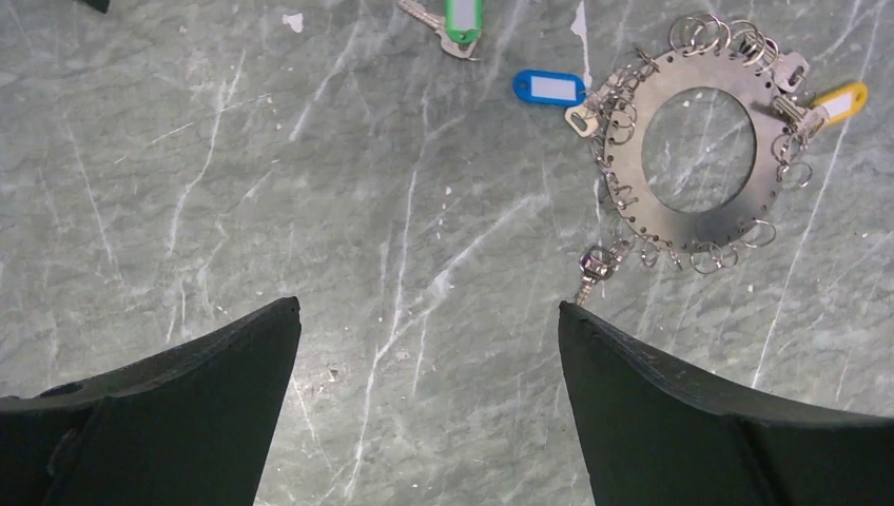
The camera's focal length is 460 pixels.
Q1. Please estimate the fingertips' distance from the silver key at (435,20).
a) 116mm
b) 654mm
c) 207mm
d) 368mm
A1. c)

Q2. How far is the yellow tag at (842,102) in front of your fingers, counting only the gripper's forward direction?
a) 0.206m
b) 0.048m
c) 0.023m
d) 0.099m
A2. a)

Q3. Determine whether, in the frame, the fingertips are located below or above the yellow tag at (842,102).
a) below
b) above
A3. a)

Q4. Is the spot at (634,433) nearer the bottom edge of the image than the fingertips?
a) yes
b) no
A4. a)

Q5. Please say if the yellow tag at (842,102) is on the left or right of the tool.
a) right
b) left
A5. a)

